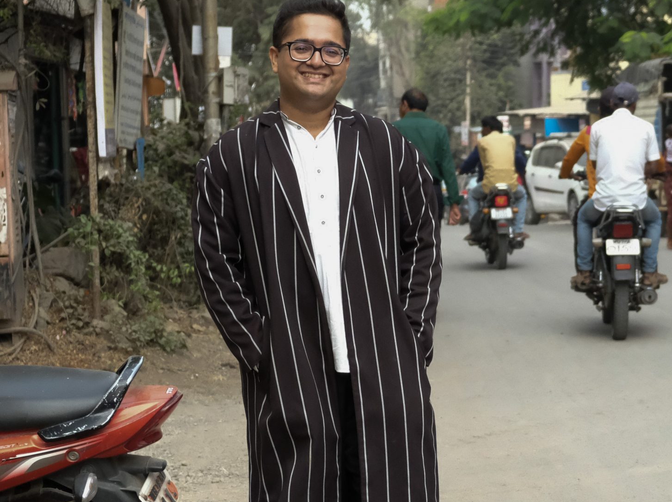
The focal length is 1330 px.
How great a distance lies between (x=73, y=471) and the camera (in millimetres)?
3485

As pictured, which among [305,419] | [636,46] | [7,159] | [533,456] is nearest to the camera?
[305,419]

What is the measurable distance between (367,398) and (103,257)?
6.26 m

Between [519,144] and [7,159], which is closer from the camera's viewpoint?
[7,159]

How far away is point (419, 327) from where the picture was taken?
3.49 meters

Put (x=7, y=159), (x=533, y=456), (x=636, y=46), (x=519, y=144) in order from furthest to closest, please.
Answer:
(x=519, y=144)
(x=636, y=46)
(x=7, y=159)
(x=533, y=456)

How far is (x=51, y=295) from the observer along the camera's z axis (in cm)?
878

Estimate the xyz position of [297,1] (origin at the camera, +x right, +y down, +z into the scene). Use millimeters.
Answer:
(-103, -657, 3544)

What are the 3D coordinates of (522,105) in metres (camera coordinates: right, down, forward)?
(7.50, -5.82, 53.98)

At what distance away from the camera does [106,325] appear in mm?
8911

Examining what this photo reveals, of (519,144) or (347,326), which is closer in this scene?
(347,326)

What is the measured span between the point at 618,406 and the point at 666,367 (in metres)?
1.37

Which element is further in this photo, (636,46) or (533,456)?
(636,46)

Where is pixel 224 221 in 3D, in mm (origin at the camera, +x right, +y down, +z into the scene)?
(-295, -76, 3507)

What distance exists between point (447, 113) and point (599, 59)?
28447 millimetres

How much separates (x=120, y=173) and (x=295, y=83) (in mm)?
7191

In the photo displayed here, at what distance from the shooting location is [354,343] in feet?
11.2

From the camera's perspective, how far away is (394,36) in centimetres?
6021

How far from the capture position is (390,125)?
378cm

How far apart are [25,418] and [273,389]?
2.14 feet

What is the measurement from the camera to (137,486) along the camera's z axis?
3.50 metres

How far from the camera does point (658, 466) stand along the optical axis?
6349 mm

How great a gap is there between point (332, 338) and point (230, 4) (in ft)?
65.2
